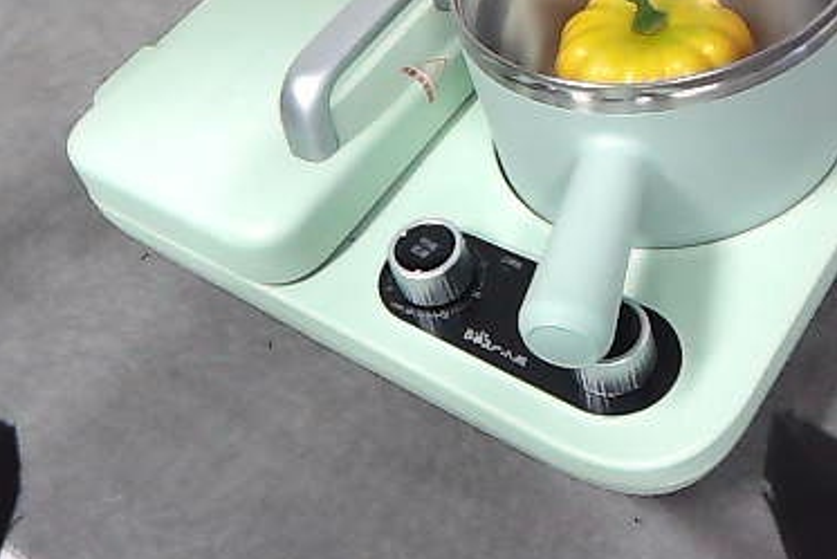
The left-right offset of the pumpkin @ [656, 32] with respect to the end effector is 109mm right.
